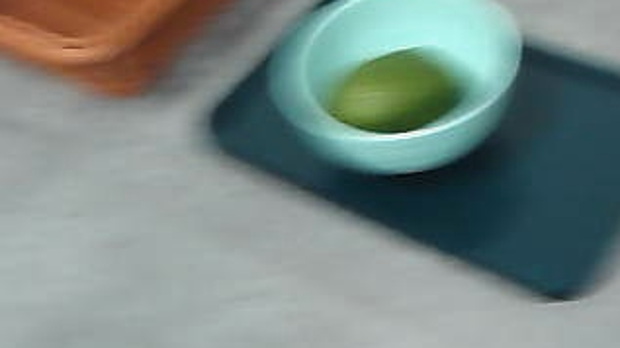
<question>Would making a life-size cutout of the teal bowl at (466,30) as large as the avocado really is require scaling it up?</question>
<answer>No.</answer>
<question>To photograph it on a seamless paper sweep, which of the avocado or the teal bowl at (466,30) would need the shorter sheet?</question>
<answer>The avocado.</answer>
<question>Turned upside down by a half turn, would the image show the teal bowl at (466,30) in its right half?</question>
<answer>No.</answer>
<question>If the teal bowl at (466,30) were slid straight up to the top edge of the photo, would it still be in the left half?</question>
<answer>No.</answer>
